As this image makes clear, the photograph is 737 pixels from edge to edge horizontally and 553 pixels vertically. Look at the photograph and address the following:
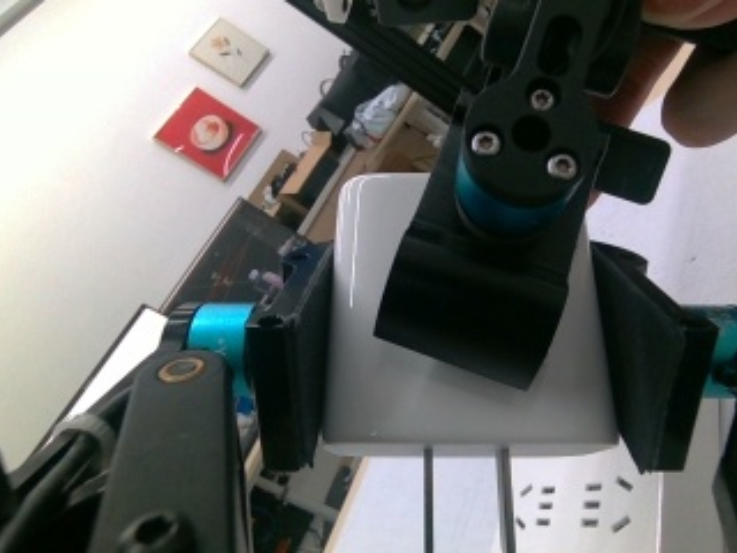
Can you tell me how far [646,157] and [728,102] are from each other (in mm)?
23

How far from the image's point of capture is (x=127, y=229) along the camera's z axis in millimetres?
3011

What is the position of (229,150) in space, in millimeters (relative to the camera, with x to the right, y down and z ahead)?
(-879, -801, 3281)

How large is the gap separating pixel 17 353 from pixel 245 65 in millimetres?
2172

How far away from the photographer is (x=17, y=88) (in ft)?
10.010

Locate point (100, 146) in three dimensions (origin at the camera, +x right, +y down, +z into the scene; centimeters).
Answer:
(-156.5, -76.5, 307.9)

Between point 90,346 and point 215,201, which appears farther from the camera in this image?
point 215,201

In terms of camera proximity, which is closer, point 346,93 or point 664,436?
point 664,436

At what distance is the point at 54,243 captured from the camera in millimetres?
2903

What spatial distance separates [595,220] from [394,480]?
0.862 feet

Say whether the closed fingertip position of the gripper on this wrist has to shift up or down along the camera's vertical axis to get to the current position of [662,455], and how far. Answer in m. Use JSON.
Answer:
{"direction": "down", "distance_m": 0.019}

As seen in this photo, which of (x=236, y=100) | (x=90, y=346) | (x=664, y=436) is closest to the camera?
(x=664, y=436)

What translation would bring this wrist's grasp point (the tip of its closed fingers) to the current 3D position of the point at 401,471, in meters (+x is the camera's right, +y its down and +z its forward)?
(0.008, 0.154, 0.300)

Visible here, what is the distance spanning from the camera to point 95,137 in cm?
308.9

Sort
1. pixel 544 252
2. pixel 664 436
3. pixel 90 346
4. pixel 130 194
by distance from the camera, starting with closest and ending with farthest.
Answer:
pixel 664 436 < pixel 544 252 < pixel 90 346 < pixel 130 194

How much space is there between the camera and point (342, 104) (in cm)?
325.0

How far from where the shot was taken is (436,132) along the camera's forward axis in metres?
2.369

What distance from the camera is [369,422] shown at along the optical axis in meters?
0.085

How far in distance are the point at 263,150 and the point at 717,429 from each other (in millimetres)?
3391

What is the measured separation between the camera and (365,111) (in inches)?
98.22

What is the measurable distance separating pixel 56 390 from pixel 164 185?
1.265 meters

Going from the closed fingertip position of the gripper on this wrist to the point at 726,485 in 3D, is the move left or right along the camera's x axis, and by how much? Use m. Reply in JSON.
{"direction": "right", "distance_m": 0.029}

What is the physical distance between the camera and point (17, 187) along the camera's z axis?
2.925 metres

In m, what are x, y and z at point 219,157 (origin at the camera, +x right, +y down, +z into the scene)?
(-0.929, -0.750, 3.255)

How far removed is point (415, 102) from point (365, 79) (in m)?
0.903

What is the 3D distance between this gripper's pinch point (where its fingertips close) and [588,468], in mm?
122
